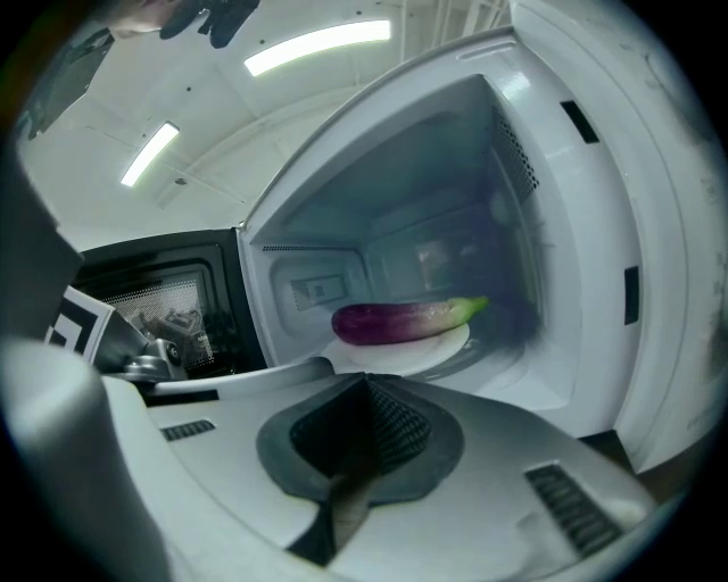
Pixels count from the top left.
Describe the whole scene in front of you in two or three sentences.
My gripper is in front of an open white microwave, with its door swung out to the left. Inside, a purple eggplant with a green stem end rests on a white plate. Lit ceiling lights are visible overhead, and part of a dark glove shows at the top of the view.
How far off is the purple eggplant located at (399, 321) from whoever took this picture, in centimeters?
Approx. 15.3 cm
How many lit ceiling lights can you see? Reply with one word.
Two
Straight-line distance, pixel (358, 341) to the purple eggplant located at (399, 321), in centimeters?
Approx. 4.8 cm
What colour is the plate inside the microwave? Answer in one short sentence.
The plate is white.
